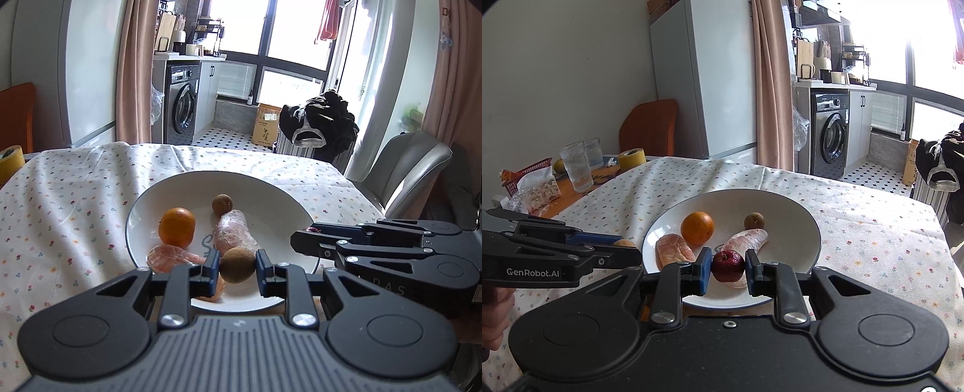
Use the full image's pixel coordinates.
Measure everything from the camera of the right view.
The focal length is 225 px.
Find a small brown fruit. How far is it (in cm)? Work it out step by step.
Pixel: (754, 221)
Edges: (744, 221), (765, 220)
Apparent size = sqrt((765 - 744)**2 + (221 - 220)**2) = 21 px
Actual size ~ 2.7 cm
Distance = focal length * actual size / apparent size = 225 * 2.7 / 21 = 28.9 cm
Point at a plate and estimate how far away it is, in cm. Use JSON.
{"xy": [808, 229], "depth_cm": 25.6}
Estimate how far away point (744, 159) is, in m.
1.232
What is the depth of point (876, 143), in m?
2.161
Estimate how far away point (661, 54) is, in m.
1.089
